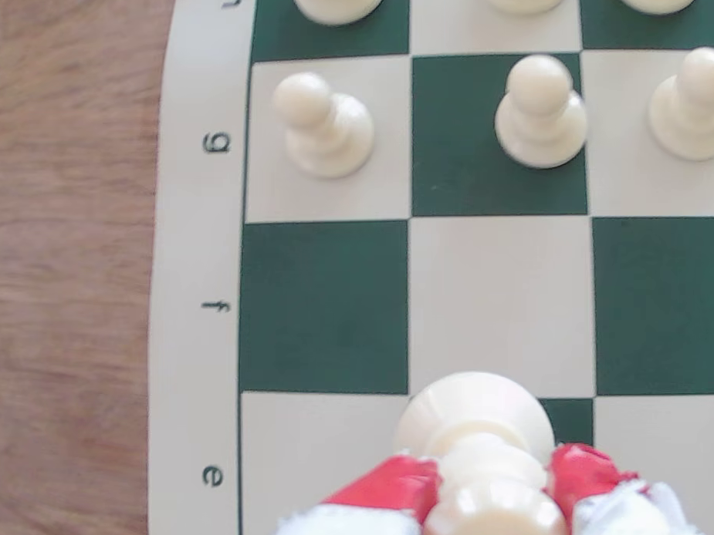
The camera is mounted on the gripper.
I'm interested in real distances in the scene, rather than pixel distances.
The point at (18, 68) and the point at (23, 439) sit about 4 in from each other.
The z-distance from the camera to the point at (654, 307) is 7 in.
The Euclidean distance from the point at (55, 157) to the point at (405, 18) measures 4 in.
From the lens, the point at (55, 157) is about 9 in away.
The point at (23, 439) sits 8 in from the camera.
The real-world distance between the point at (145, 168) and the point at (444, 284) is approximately 3 in.
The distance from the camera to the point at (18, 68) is 9 in.
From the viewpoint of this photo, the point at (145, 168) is 9 in away.
